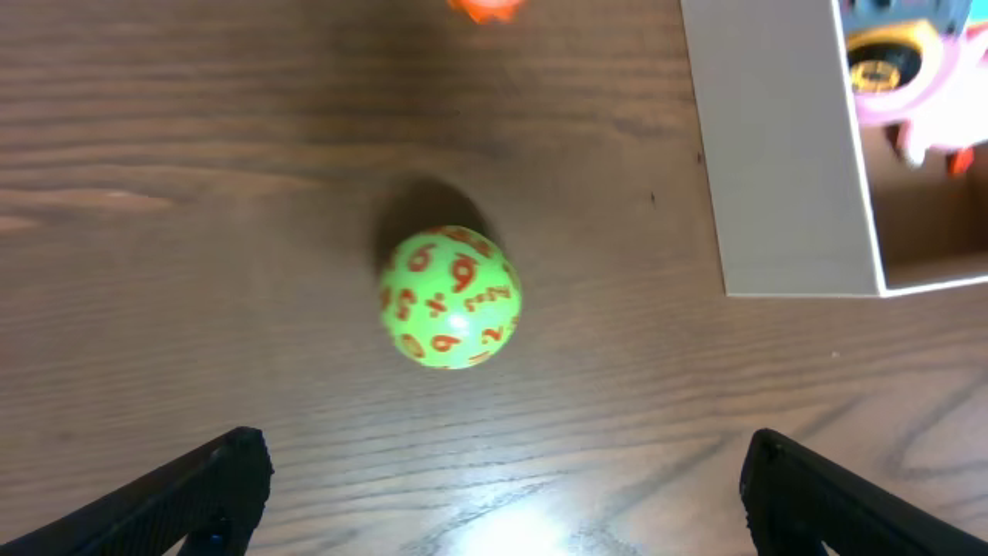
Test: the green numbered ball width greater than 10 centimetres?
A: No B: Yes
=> A: No
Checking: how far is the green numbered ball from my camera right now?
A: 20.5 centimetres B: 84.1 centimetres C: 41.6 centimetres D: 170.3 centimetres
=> A: 20.5 centimetres
